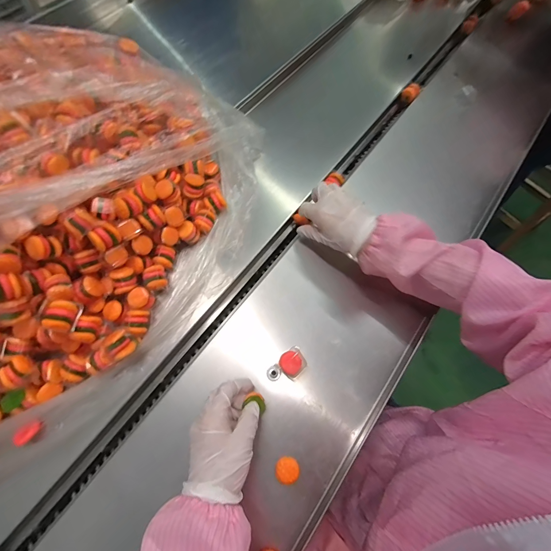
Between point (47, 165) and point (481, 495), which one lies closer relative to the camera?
point (481, 495)

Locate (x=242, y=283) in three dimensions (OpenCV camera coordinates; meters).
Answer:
(-0.052, 0.012, 0.452)

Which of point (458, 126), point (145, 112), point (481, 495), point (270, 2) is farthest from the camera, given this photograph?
point (270, 2)

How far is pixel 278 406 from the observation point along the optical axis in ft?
1.236

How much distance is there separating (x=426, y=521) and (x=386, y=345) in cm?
19.1

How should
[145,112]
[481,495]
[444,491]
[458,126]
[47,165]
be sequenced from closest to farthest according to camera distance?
[481,495]
[444,491]
[47,165]
[145,112]
[458,126]

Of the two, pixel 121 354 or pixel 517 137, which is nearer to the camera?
pixel 121 354

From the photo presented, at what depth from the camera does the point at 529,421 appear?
252 millimetres

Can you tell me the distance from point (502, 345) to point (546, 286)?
8.4 cm

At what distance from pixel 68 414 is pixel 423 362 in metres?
1.176

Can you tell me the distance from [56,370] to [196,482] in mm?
238

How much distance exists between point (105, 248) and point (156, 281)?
0.076 metres

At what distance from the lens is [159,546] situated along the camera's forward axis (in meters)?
0.236

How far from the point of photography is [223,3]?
2.045 meters

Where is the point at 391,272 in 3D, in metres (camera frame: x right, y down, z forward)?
(0.141, -0.004, 0.340)

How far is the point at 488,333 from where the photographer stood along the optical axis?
0.345 meters

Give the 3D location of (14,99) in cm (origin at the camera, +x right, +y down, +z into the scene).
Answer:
(-30.7, -20.7, 33.0)

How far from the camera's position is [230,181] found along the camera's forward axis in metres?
0.495

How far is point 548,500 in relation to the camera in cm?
19.4

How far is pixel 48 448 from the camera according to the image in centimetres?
36.4

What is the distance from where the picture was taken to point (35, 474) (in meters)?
0.360

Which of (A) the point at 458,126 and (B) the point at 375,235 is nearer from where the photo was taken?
(B) the point at 375,235

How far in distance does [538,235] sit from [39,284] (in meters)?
1.801
